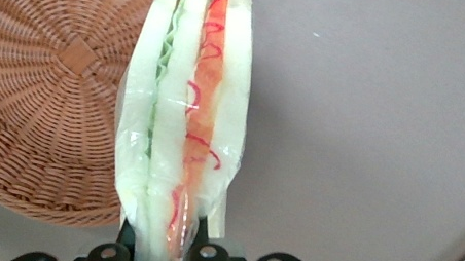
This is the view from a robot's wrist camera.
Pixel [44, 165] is 1.9 cm above the work surface.
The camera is 36.3 cm above the work surface.
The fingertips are 21.4 cm off the work surface.
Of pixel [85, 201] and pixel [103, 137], pixel [103, 137] is lower.
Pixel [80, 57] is 1.9 cm above the work surface.
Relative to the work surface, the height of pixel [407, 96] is 0.0 cm.
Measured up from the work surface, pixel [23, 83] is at 1.5 cm.
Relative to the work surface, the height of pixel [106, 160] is 1.5 cm.
